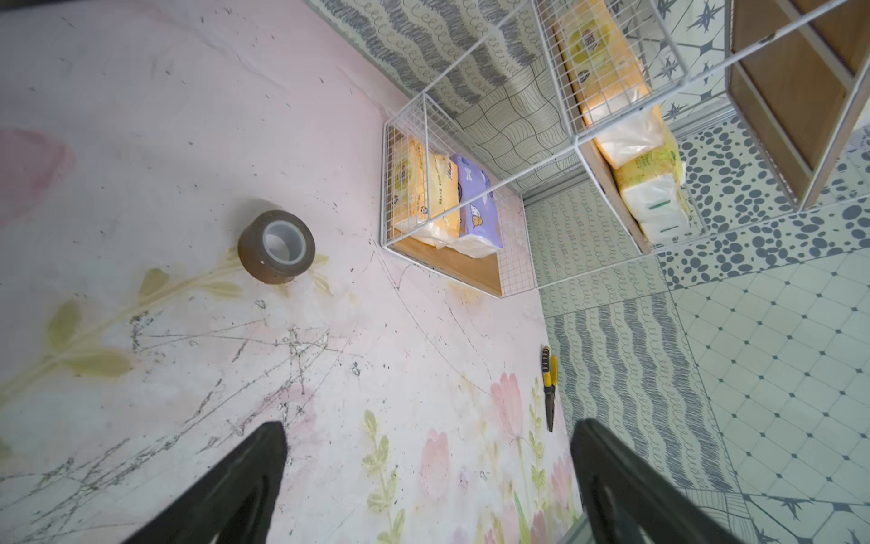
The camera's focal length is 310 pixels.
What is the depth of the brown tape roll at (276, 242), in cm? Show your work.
Real span ≈ 6.0 cm
Edges: (250, 273), (303, 223)
Apparent span = √((303 − 250)² + (273 − 223)²) = 73 px
Distance = focal length × real span ÷ apparent span = 310 × 6.0 ÷ 73 = 25.5 cm
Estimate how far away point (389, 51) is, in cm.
51.2
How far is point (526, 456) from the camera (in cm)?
51.8
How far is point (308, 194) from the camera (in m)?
0.329
